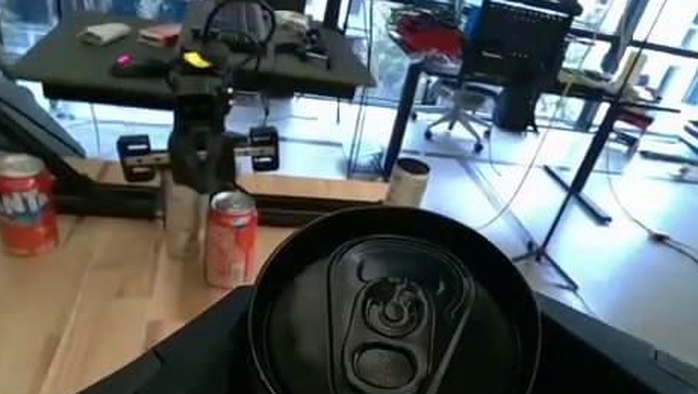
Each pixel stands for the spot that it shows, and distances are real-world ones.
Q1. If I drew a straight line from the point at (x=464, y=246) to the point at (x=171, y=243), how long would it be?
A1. 66.0 centimetres.

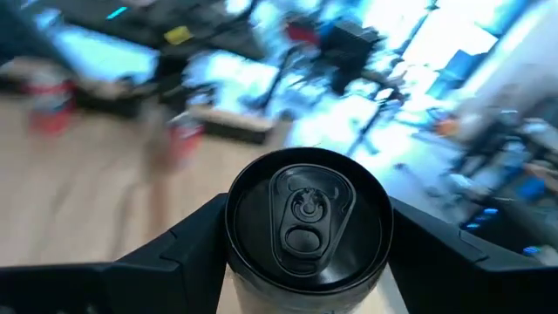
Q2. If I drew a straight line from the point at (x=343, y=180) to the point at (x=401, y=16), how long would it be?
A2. 422.7 centimetres.

